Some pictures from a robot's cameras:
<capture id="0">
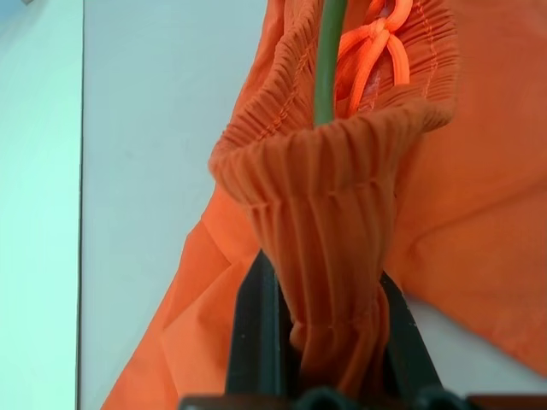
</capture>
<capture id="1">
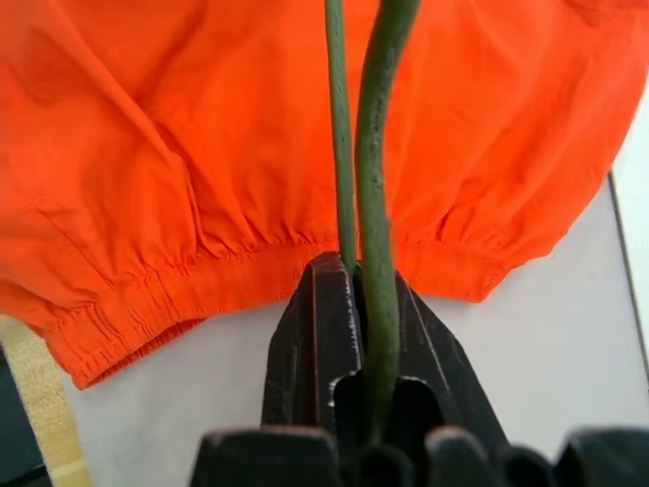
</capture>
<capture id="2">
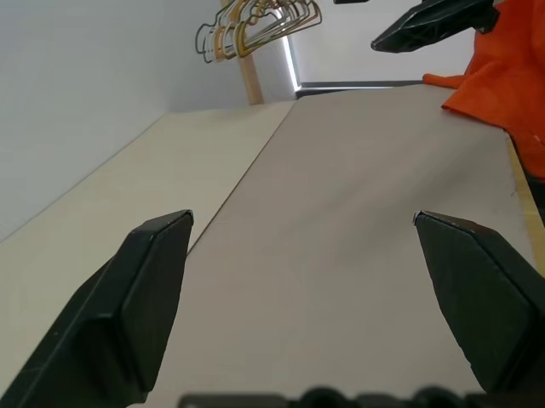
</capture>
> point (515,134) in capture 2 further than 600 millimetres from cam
No.
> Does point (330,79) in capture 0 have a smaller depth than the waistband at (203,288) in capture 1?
Yes.
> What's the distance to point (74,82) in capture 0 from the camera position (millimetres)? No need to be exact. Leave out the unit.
406
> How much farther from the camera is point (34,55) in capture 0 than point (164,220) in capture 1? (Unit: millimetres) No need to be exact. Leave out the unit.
331
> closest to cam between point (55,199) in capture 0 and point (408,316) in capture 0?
point (408,316) in capture 0
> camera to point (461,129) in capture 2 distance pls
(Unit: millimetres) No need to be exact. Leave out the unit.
495
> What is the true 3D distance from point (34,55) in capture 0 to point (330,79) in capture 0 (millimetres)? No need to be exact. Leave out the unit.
561
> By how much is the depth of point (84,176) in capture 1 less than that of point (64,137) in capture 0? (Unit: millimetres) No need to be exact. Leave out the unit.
231
